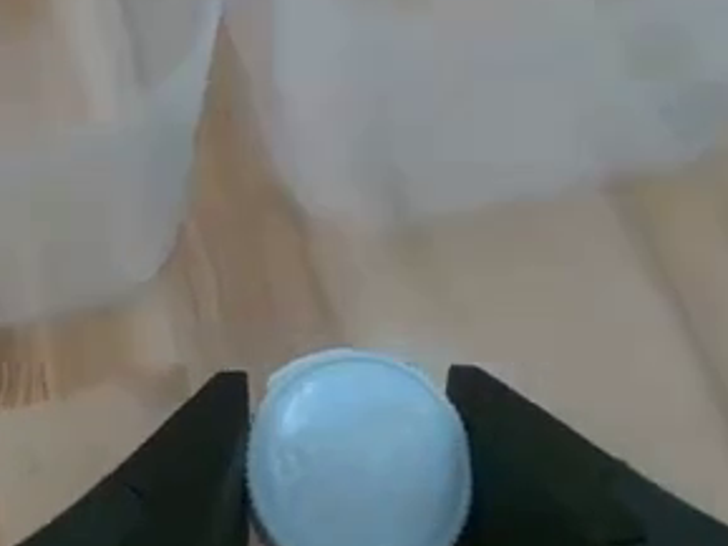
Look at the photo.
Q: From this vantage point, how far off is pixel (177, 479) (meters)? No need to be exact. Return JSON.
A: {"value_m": 0.07}
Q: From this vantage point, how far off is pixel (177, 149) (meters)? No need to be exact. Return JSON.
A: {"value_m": 0.19}
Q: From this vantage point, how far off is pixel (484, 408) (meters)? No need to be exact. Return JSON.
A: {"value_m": 0.09}
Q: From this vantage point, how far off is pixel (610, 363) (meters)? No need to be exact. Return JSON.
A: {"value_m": 0.19}
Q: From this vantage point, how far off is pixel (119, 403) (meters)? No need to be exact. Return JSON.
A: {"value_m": 0.17}
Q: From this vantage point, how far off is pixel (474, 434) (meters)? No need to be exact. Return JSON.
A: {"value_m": 0.09}
